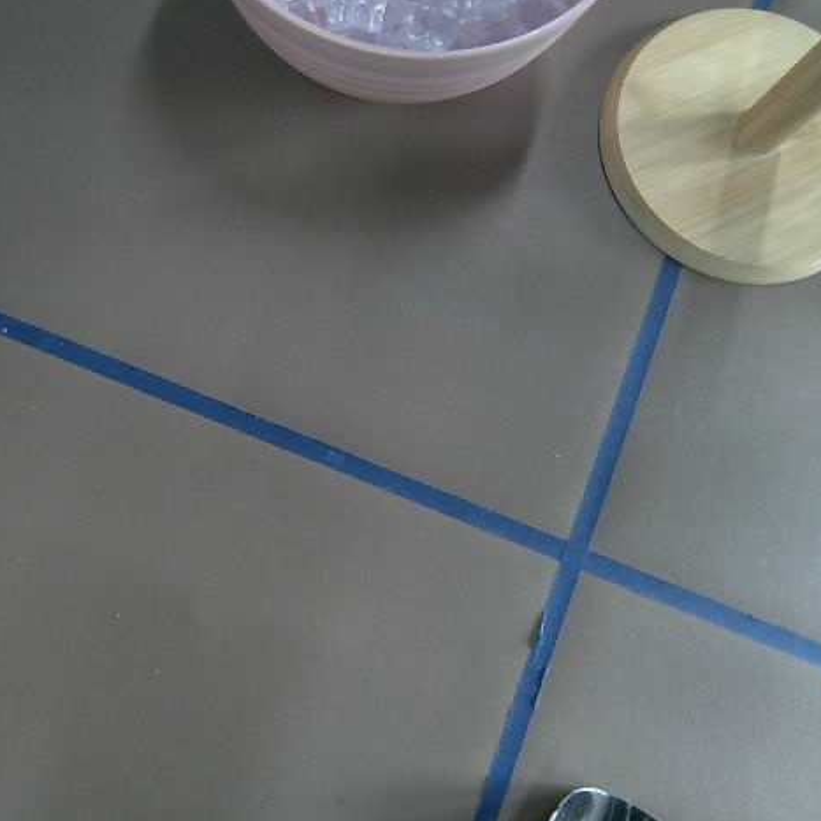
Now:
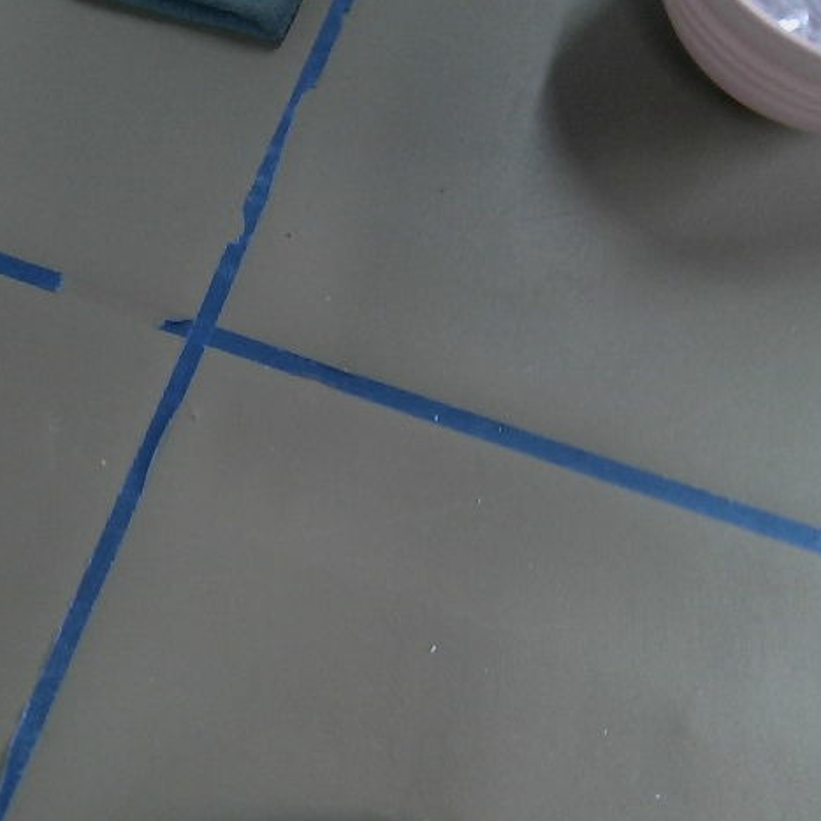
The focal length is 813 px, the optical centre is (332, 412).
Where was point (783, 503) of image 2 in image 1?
[302, 422]
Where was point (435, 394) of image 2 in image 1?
[6, 309]
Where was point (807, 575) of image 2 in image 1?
[314, 484]
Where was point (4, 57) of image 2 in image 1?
out of view
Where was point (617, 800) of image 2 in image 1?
[121, 672]
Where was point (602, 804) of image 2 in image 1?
[106, 675]
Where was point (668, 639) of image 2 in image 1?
[186, 534]
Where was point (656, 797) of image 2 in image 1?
[155, 670]
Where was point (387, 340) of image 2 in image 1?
out of view
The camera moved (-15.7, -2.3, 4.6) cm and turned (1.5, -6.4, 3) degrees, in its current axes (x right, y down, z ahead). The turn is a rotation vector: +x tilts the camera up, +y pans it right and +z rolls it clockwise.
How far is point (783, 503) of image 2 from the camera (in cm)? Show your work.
Same point in image 1: (302, 422)
Lens distortion: small
With the camera's turn undone = (302, 422) rotated by (-1.5, 6.4, -3) degrees = (394, 443)
Shift in x = 394 - 783 = -389 px
Pixels from centre = 394 - 332 = 62 px
Depth = (focal length * move right - pixels from centre * move ahead) / shift = (813 * (-15.7) - 62 * 4.6) / (-389) = (-12764.1 - 285.2) / (-389) = -13049.3 / (-389) = 33.5 cm
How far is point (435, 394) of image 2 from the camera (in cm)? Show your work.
Same point in image 1: (6, 309)
Lens distortion: small
With the camera's turn undone = (6, 309) rotated by (-1.5, 6.4, -3) degrees = (104, 348)
Shift in x = 104 - 435 = -331 px
Pixels from centre = 104 - 332 = -228 px
Depth = (focal length * move right - pixels from centre * move ahead) / shift = (813 * (-15.7) - (-228) * 4.6) / (-331) = (-12764.1 - (-1048.8)) / (-331) = -11715.3 / (-331) = 35.4 cm
